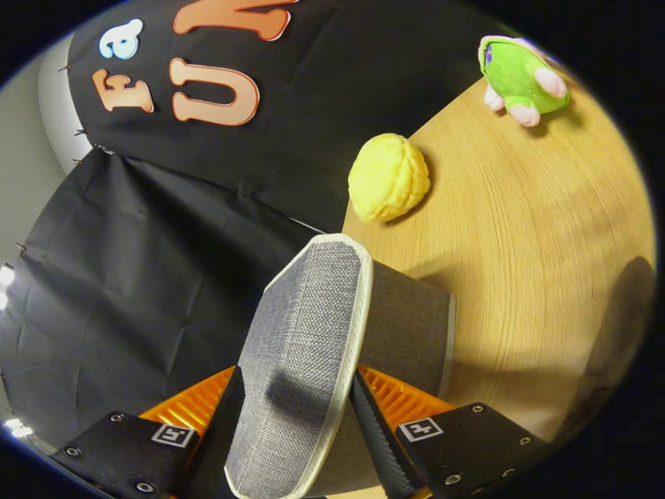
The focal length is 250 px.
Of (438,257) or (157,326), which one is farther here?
(157,326)

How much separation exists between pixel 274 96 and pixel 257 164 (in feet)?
1.110

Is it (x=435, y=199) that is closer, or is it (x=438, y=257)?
(x=438, y=257)

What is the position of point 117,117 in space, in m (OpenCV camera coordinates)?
(-0.854, -0.681, 0.597)

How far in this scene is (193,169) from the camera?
917 mm

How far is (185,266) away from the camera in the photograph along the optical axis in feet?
2.569

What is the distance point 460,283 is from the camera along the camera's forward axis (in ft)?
0.892

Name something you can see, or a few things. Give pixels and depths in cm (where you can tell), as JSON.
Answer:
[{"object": "grey woven storage box lid", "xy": [306, 339], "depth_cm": 14.3}, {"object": "green plush toy", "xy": [522, 78]}, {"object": "wooden table", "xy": [546, 247]}, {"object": "yellow knobbly plush ball", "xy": [388, 177], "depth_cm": 34.9}]

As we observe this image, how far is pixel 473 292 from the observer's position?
247 mm

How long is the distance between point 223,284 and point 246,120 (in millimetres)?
639

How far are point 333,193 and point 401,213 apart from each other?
0.549m

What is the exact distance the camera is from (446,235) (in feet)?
1.053

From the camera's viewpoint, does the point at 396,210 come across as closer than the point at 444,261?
No

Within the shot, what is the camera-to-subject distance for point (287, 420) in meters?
0.114

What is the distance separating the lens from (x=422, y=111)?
0.487 meters

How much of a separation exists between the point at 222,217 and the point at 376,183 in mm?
706

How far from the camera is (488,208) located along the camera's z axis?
261 millimetres

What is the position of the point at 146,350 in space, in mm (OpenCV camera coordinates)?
(-644, 408, 633)
